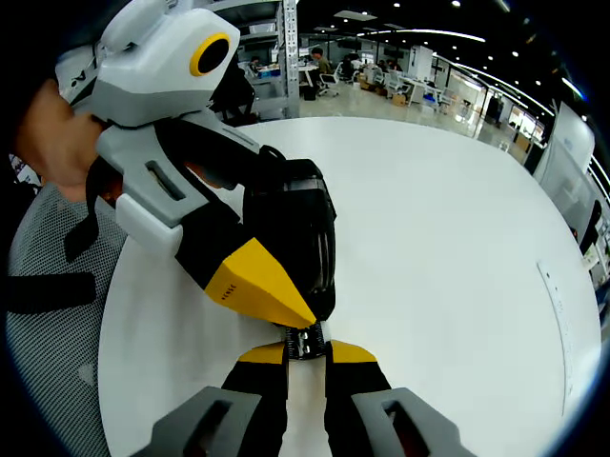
For point column 432, row 139 and point column 150, row 150, how much farther from the camera is the first? Tell me briefly. About 29.6 centimeters.
Depth estimate for the tape measure @ column 305, row 344, please. Tell me briefly. 11.0 centimeters from the camera.
Given 12 centimeters, is point column 226, row 197 nearer the camera than that? no
depth of point column 163, row 374
Tell me briefly. About 10.3 centimeters from the camera.
At what distance from the camera does point column 351, row 332 appear? Tell me briefly. About 13.3 centimeters.
How far is it from the tape measure @ column 305, row 344 over to point column 163, row 374? Answer in a sentence. It comes to 12.1 centimeters.
Has point column 151, row 329 got more than 6.2 centimeters of space between it and the camera? yes
